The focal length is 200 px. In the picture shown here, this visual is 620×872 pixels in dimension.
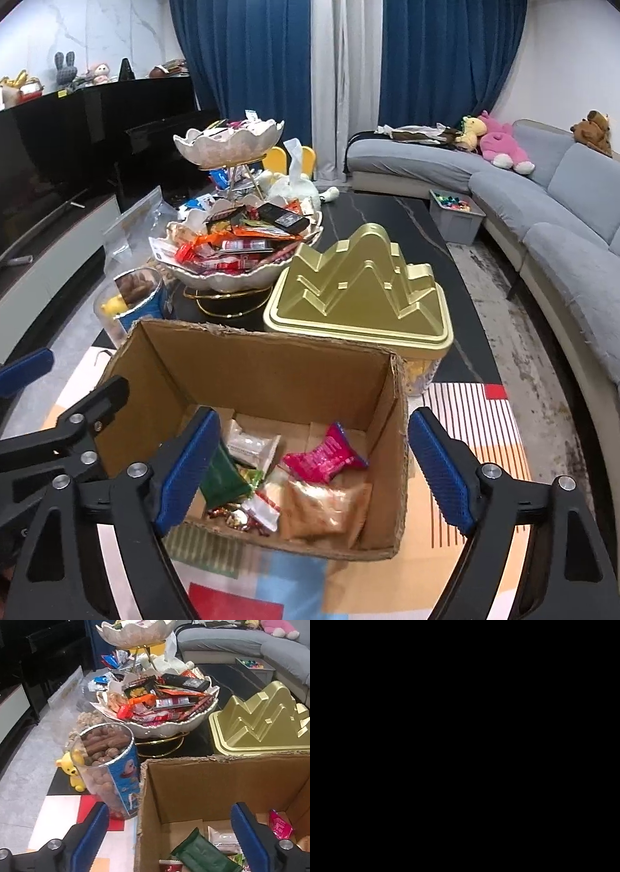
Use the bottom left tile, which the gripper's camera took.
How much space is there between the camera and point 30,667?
4.441 feet

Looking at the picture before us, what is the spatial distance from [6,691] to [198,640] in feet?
5.473

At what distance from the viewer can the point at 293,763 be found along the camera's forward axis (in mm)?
207

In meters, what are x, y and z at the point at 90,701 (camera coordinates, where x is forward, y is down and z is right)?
(0.491, -0.116, -0.168)

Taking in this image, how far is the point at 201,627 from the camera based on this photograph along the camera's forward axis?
1.745 meters

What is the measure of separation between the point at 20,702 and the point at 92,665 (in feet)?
4.381

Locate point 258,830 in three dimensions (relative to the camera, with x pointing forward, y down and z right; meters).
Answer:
(0.077, 0.039, 0.047)

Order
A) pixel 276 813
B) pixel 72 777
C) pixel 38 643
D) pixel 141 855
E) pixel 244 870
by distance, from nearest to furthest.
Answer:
pixel 141 855 → pixel 244 870 → pixel 276 813 → pixel 72 777 → pixel 38 643

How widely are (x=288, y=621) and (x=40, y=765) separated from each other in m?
2.786

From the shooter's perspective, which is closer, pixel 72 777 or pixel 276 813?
pixel 276 813

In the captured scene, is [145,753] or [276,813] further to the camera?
[145,753]

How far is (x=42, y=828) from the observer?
1.079 ft

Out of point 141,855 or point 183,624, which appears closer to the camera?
point 141,855

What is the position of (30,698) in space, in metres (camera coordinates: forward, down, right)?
(1.381, -0.396, -1.034)

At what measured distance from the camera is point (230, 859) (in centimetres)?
22.2

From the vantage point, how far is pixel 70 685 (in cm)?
44.0

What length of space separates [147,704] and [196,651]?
4.863ft

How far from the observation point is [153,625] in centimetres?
36.6

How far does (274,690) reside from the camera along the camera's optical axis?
10.33 inches

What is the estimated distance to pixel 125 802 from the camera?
30.3 cm

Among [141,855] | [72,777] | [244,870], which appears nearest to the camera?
[141,855]

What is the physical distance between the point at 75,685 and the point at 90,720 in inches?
4.14

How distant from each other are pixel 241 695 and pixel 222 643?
117.9cm
